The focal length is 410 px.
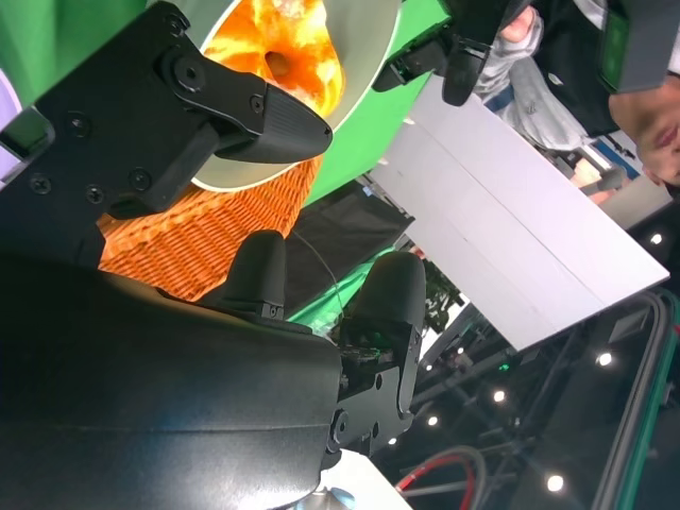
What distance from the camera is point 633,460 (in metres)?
2.71

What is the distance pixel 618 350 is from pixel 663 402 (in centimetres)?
101.3

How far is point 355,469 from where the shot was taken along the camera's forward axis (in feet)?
6.30

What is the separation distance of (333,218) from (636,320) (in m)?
4.07

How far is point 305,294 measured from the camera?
1084 millimetres

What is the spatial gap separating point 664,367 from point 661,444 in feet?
2.06

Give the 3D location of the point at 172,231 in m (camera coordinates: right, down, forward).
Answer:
(-0.199, -0.026, 0.474)

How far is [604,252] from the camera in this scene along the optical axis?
6.814 feet

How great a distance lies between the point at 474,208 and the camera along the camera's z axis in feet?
8.09

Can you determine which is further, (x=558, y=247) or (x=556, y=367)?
(x=556, y=367)

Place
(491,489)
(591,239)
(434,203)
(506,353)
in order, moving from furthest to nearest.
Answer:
1. (506,353)
2. (491,489)
3. (434,203)
4. (591,239)

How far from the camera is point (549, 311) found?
241.8 centimetres

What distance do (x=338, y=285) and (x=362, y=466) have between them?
1.22m

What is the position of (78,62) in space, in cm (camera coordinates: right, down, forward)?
(-17.1, -12.3, 26.1)

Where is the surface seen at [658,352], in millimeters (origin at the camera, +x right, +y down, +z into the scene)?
(2484, 781, 3236)

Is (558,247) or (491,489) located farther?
(491,489)

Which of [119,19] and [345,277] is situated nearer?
[119,19]

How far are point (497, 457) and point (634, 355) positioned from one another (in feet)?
5.71

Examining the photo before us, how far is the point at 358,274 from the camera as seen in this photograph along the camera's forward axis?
47.21 inches

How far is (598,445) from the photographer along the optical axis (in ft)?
10.79

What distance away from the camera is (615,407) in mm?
3448

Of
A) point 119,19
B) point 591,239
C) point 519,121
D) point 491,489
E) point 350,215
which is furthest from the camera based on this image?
point 491,489

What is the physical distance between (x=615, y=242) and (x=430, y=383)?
4.60 m
